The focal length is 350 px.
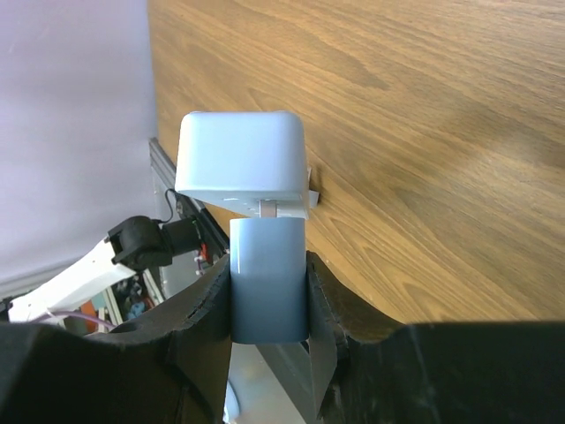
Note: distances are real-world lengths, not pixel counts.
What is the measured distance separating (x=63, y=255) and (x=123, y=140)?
339 mm

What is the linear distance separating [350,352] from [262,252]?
0.225 ft

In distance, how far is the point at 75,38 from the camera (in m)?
0.610

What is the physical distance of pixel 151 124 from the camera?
2.556ft

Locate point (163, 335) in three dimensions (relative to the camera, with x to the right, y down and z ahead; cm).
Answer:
(-2.3, 2.3, 6.6)

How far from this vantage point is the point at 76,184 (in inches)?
30.22

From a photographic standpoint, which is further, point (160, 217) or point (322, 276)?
point (160, 217)

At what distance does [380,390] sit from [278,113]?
88 millimetres

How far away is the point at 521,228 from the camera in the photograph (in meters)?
0.191

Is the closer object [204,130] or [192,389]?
[192,389]

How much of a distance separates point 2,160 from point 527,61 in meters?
0.823

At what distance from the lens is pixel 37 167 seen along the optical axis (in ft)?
2.303

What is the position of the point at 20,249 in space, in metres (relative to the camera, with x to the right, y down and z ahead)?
(-0.599, 0.080, 0.784)

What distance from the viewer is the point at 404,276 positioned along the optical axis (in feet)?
0.890

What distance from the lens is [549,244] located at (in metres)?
0.181

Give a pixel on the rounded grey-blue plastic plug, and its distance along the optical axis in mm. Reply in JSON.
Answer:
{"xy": [267, 291], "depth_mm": 117}

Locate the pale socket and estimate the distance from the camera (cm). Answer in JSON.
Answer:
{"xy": [240, 160], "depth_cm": 11.2}

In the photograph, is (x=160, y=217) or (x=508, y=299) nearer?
(x=508, y=299)

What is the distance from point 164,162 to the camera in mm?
732
